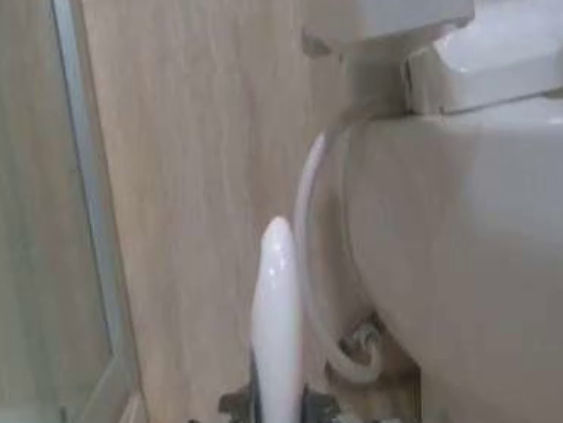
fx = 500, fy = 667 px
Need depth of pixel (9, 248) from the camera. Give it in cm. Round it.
55cm
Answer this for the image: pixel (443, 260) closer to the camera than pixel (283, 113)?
Yes
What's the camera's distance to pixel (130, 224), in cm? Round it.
80cm
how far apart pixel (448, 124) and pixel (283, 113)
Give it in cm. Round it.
43cm
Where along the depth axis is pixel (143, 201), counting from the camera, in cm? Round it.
80cm
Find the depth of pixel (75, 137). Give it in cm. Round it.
69cm
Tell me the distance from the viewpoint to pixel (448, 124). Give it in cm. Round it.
39cm
